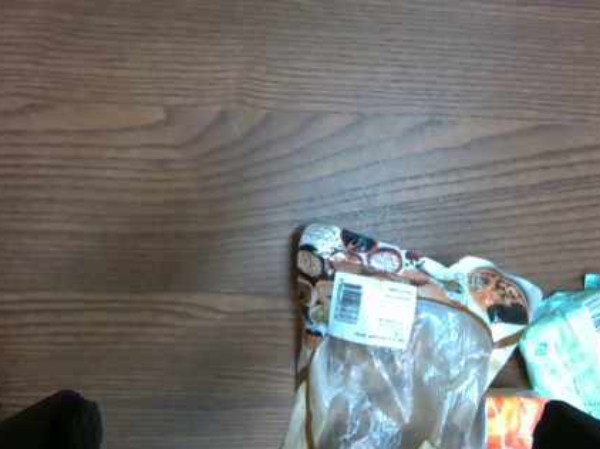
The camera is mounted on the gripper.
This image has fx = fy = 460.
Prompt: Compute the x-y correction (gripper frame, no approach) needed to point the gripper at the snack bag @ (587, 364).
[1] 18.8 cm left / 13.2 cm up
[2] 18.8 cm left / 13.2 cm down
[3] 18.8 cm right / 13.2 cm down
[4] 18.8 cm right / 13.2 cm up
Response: 3

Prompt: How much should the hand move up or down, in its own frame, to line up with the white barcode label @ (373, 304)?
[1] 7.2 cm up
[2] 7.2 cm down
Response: 2

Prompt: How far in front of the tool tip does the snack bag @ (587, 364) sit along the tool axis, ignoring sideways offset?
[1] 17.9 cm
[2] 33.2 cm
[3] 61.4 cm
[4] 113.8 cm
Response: 1

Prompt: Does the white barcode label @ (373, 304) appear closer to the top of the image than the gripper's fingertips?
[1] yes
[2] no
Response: 1

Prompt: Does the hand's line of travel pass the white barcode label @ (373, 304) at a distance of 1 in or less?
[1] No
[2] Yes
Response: 1

